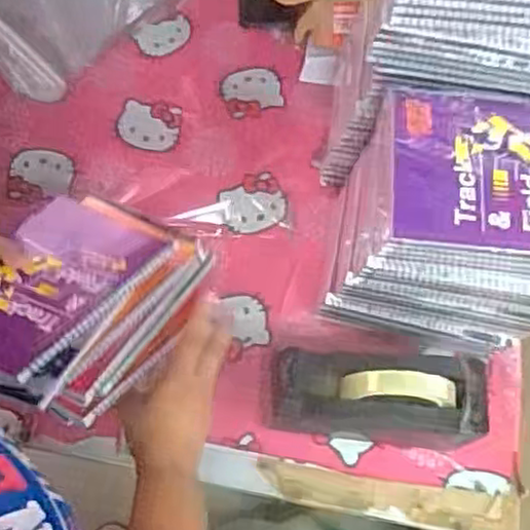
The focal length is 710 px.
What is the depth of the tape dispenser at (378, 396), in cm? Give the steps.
Endpoints: (270, 391), (488, 403)
True span ≈ 21.9 cm
Span in the image = √((488 − 270)² + (403 − 391)²) = 218 px
Depth = focal length × true span / span in the image = 710 × 21.9 / 218 = 71.3 cm
